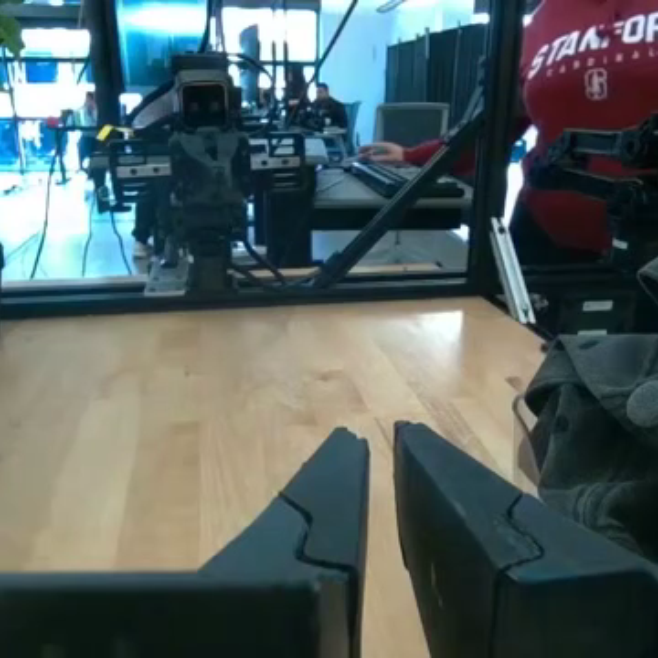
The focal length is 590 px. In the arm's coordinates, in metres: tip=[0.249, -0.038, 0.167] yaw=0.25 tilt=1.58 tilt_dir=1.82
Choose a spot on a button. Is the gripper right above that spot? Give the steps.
Button: pixel (653, 403)
Going straight down, the gripper lands: below the picture
Gap right in the picture ≈ 0.101 m
Gap up in the picture ≈ 0.081 m
Picture right, in the arm's axes = (cos(yaw), sin(yaw)) = (cos(0.25), sin(0.25)) = (0.969, 0.247)
Picture up, in the arm's axes = (-sin(yaw), cos(yaw)) = (-0.247, 0.969)
Move = gap right × picture right + gap up × picture up = 0.101 × (0.969, 0.247) + 0.081 × (-0.247, 0.969) = (0.078, 0.103) m
New position = tip + move = (0.249, -0.038) + (0.078, 0.103) = (0.327, 0.065) m
Length of the move = √(0.078² + 0.103²) = 0.129 m
Lined up (within 0.02 m)? 0.129 ≥ 0.02, so no
